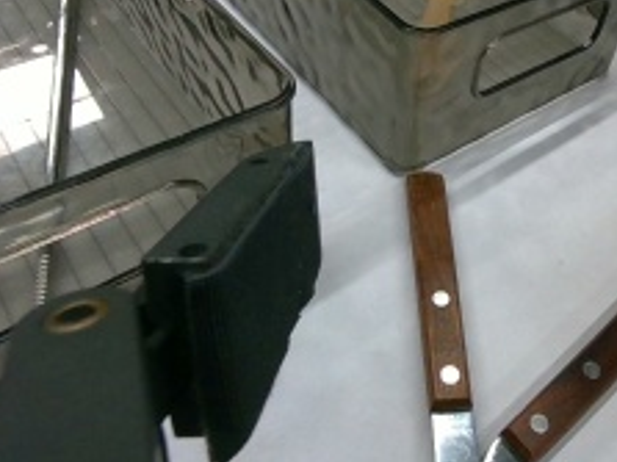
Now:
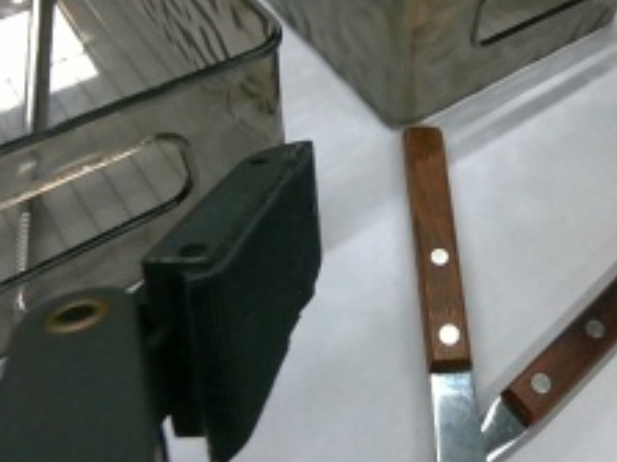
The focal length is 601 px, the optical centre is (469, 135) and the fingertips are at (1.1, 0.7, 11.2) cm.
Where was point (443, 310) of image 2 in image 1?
[444, 350]
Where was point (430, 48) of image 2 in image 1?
[433, 98]
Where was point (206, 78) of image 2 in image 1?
[222, 129]
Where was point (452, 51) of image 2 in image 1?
[454, 101]
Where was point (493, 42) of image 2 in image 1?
[493, 92]
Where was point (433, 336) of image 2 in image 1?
[434, 375]
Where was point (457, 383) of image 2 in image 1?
[458, 422]
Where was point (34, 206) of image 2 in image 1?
[53, 249]
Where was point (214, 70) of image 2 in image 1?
[230, 121]
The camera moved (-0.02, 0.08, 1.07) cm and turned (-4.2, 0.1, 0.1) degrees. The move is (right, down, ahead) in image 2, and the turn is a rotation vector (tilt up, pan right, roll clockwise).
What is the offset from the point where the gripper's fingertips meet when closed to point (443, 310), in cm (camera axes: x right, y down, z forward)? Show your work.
In image 1: (444, 350)
Lens distortion: small
With the camera's turn undone = (444, 350) rotated by (4.2, -0.1, -0.1) degrees = (444, 302)
Shift in y = 302 - 310 = -8 px, too small to triangulate
Depth ~ 18.9 cm
Right of the camera = (x - centre x) * depth / focal length = (443 - 469) * 18.9 / 601 = -0.8 cm
Down from the camera = (y - centre y) * depth / focal length = (310 - 135) * 18.9 / 601 = 5.5 cm
From the fingertips = (right, down, depth) - fingertips = (-0.8, 5.5, 18.9) - (1.1, 0.7, 11.2) = (-1.9, 4.8, 7.7) cm
If I closed now, would that point be between the fingertips? no
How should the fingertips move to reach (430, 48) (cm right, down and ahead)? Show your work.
In image 1: (433, 98)
Lens distortion: small
With the camera's turn undone = (433, 98) rotated by (4.2, -0.1, -0.1) degrees = (432, 54)
Shift in y = 54 - 48 = 6 px, too small to triangulate
Depth ~ 22.2 cm
Right of the camera = (x - centre x) * depth / focal length = (430 - 469) * 22.2 / 601 = -1.4 cm
Down from the camera = (y - centre y) * depth / focal length = (48 - 135) * 22.2 / 601 = -3.2 cm
From the fingertips = (right, down, depth) - fingertips = (-1.4, -3.2, 22.2) - (1.1, 0.7, 11.2) = (-2.5, -3.9, 11.0) cm
If I closed now, would that point be between the fingertips? no
